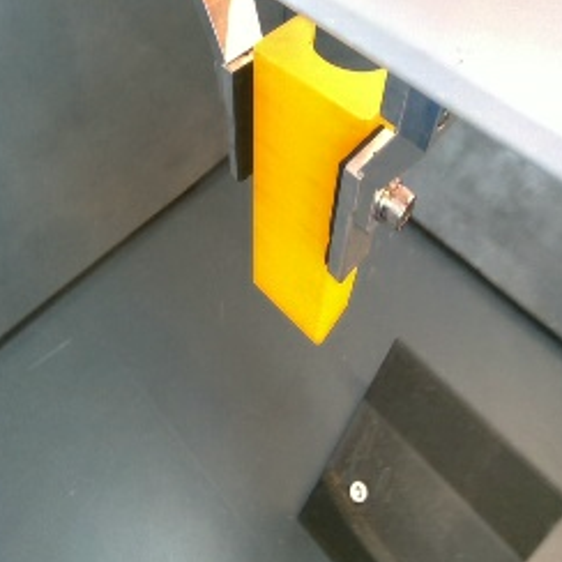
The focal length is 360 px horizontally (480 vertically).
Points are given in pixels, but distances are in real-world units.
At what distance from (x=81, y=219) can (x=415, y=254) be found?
0.941ft

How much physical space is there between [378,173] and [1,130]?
0.26 meters

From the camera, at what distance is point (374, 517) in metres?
0.23

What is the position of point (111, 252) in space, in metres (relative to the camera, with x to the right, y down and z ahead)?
(-0.141, -0.018, 0.297)

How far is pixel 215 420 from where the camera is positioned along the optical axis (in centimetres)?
24.6

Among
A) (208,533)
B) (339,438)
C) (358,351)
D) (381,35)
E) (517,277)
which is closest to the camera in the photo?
(381,35)

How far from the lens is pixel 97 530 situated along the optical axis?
20.8 centimetres

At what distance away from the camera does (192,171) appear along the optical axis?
0.33 m

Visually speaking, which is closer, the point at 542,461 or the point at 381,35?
the point at 381,35

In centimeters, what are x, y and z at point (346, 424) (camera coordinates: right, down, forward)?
(4.6, 7.6, 25.6)

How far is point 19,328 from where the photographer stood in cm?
25.7

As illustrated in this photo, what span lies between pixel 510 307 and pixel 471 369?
2.81 inches

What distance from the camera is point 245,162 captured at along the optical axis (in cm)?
15.9

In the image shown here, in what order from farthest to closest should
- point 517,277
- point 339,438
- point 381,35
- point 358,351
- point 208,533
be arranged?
point 517,277 → point 358,351 → point 339,438 → point 208,533 → point 381,35

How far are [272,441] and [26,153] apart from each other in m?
0.23

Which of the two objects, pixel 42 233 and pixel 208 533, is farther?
pixel 42 233

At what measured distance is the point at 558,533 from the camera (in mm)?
242

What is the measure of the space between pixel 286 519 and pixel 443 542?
9.7cm

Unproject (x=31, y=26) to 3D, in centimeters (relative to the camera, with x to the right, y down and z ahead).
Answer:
(-17.6, -13.4, 24.6)

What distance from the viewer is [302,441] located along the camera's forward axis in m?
0.25

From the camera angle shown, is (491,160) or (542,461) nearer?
(542,461)

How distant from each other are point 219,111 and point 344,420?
0.24m

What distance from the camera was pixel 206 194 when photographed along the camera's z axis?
34.0 centimetres
